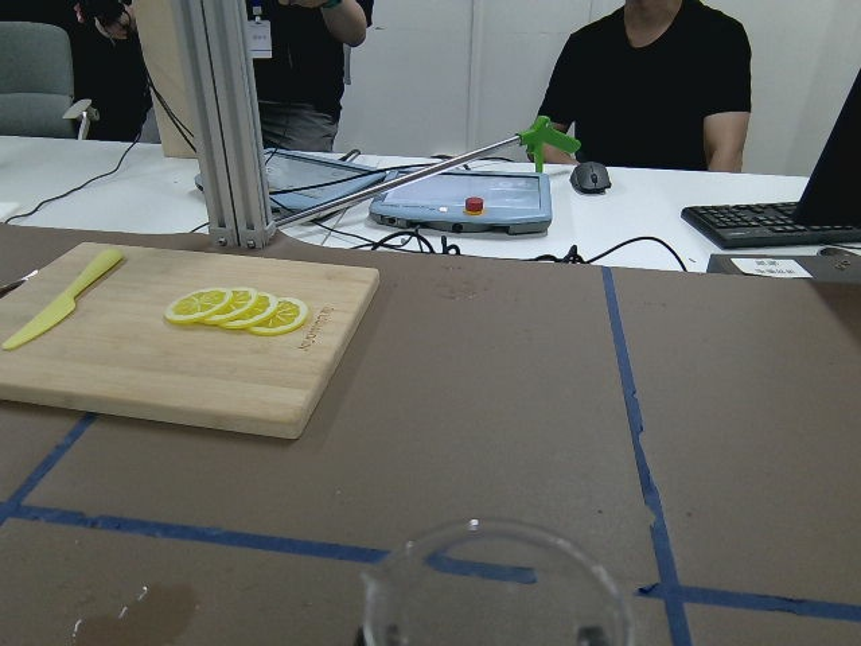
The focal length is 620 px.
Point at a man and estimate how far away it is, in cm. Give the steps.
Pixel: (650, 81)
Endpoints: (552, 77), (750, 88)
Size in pixels = √((750 − 552)² + (88 − 77)²) = 198 px
True size ≈ 48.0 cm
Depth = focal length × true size ÷ size in pixels = 620 × 48.0 ÷ 198 = 150.3 cm
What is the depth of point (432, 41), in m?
2.333
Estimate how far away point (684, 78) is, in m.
1.475
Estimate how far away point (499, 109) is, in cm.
243.0
